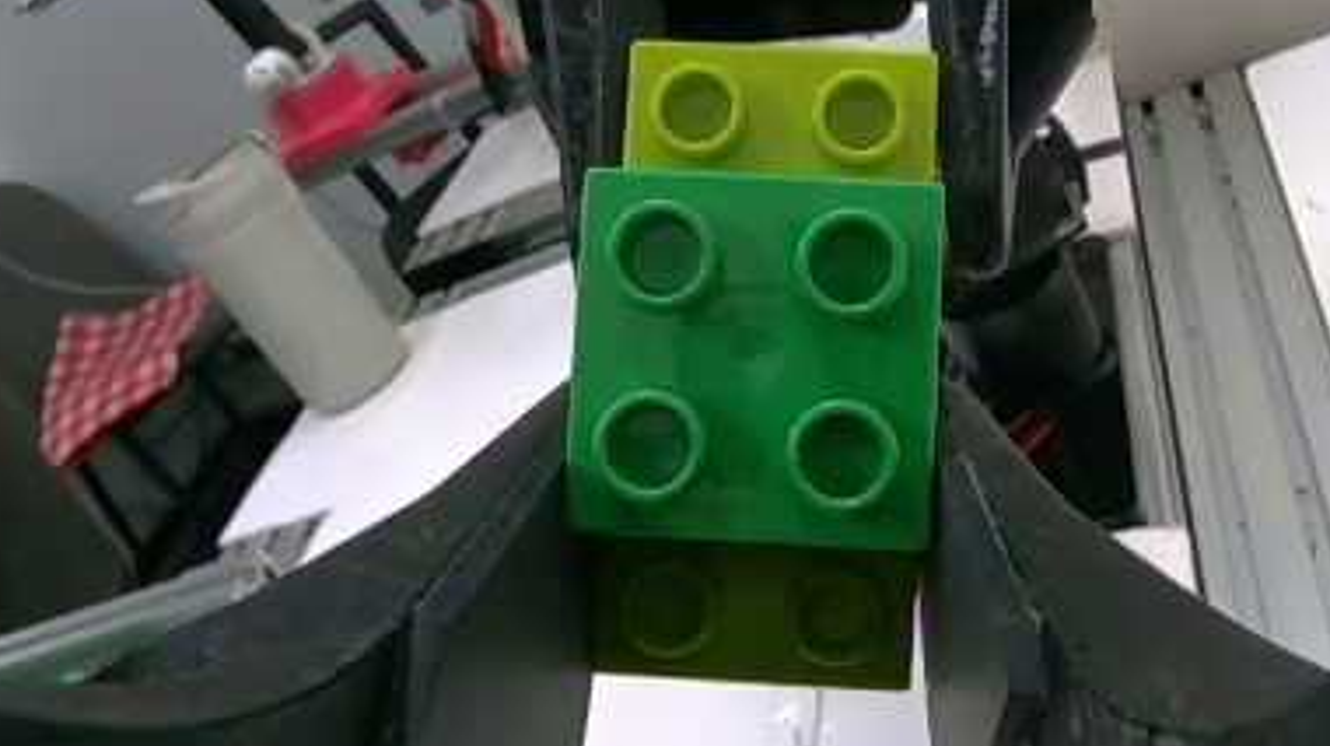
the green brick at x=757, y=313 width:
3.2 centimeters.
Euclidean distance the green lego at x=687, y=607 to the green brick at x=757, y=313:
2.9 centimeters.
